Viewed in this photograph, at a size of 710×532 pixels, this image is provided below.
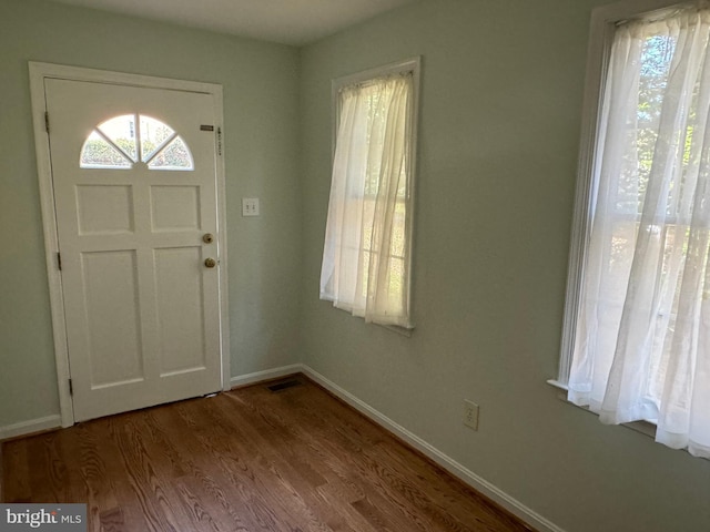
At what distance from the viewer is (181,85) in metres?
2.79

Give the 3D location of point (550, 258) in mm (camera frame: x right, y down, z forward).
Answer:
(742, -27, 1803)

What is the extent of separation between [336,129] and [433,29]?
0.88 m

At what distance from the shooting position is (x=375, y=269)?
255cm

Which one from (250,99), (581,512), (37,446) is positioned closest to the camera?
(581,512)

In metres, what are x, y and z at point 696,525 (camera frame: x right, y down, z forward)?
(1.05, 0.80, 1.46)

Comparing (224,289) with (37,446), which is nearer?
(37,446)

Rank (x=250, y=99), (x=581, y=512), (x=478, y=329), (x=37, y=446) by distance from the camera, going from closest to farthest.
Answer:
(x=581, y=512)
(x=478, y=329)
(x=37, y=446)
(x=250, y=99)

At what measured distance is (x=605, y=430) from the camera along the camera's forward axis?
5.49ft

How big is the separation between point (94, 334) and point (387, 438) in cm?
178

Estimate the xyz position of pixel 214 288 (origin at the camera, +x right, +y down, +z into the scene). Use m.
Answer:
(-0.91, 0.15, 3.09)

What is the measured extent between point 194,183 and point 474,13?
1817 millimetres

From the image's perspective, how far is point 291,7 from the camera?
243 cm

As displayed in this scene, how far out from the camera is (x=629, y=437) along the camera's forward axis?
1.60m

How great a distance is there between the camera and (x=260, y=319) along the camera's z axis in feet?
11.0

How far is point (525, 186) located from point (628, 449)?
100 cm

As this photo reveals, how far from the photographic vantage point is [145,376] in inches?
115

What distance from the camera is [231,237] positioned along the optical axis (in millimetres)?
3111

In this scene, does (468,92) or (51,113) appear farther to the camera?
(51,113)

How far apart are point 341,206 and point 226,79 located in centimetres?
109

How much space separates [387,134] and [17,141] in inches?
74.0

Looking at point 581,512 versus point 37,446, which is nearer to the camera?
point 581,512

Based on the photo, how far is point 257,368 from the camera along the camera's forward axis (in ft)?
11.2
